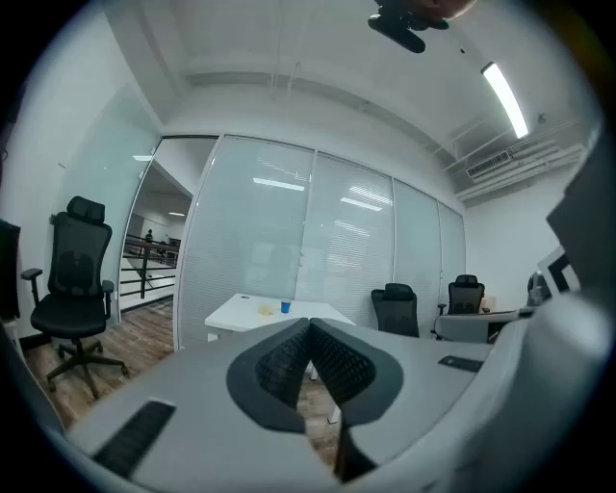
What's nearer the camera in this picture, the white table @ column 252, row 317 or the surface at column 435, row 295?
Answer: white table @ column 252, row 317
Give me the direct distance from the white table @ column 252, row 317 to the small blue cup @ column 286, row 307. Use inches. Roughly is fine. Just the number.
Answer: 9
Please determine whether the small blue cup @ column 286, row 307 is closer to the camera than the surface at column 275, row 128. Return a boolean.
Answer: true
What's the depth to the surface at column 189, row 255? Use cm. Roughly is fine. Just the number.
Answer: 108
